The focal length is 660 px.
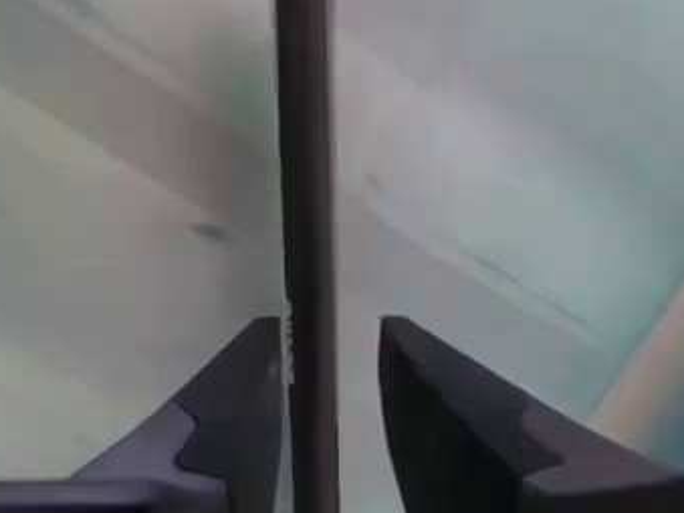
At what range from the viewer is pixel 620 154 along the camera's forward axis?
0.498ft

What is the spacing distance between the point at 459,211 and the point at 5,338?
0.10 metres

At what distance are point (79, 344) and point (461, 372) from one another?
8.1 centimetres

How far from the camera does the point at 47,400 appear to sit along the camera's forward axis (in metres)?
0.13

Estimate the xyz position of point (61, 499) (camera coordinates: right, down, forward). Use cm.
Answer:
(-1.5, 1.3, 3.4)

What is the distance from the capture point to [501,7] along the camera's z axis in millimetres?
136

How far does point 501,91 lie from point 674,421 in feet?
0.32

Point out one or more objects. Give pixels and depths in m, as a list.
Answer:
- black pen (303, 170): 0.126 m

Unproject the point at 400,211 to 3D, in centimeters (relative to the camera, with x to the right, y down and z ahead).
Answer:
(1.2, -1.0, 14.0)

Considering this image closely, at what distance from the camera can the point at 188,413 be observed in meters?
0.07

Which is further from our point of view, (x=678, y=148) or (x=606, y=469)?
(x=678, y=148)

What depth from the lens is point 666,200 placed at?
0.16 m

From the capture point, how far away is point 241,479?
0.06m

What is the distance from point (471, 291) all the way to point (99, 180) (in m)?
0.08

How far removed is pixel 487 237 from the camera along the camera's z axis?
0.482ft

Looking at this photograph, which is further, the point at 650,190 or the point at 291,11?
the point at 650,190

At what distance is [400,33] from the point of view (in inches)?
5.16

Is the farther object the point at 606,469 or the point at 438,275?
the point at 438,275
